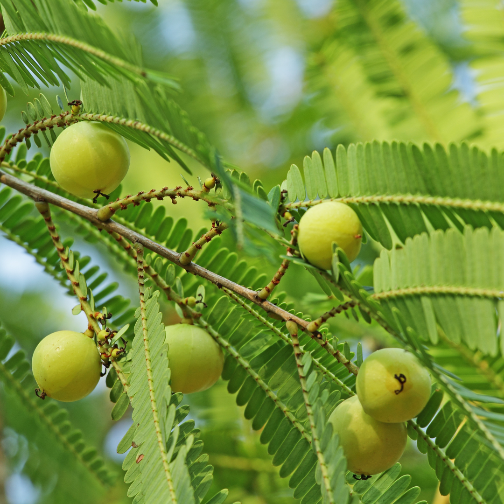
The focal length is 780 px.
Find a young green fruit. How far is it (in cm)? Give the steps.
Position in the image: (89, 159)
Endpoints: (50, 161), (129, 156)
Size in pixels = √((129 - 50)² + (161 - 156)²) = 79 px
True size ≈ 2.6 cm
Depth = focal length × true size / size in pixels = 780 × 2.6 / 79 = 25.7 cm
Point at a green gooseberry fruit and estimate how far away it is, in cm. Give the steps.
Position in the image: (367, 439)
Endpoints: (335, 409), (394, 463)
Size in pixels = √((394 - 335)² + (463 - 409)²) = 80 px
True size ≈ 2.5 cm
Depth = focal length × true size / size in pixels = 780 × 2.5 / 80 = 24.4 cm
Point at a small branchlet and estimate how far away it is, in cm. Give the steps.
Position in the image: (77, 289)
Endpoints: (38, 201), (126, 391)
Size in pixels = √((126 - 38)² + (391 - 201)²) = 209 px
True size ≈ 7.2 cm
Depth = focal length × true size / size in pixels = 780 × 7.2 / 209 = 26.9 cm
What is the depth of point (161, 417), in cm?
22.5
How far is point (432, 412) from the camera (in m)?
0.253
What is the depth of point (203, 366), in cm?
25.9
